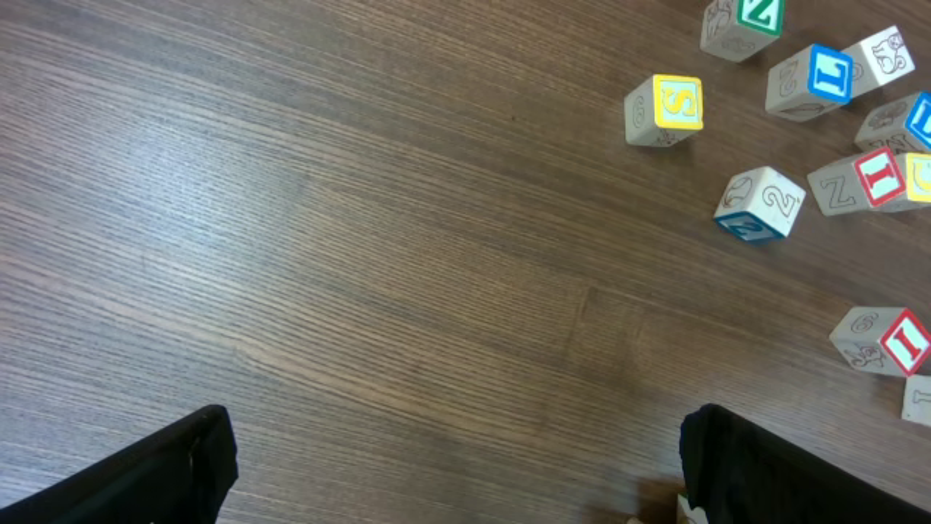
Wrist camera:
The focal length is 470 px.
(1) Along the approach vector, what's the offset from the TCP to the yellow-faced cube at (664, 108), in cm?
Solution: 19.2cm.
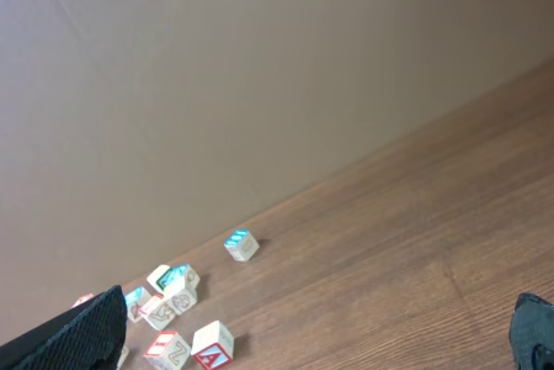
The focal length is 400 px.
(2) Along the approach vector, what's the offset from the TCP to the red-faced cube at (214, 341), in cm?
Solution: 20.2cm.
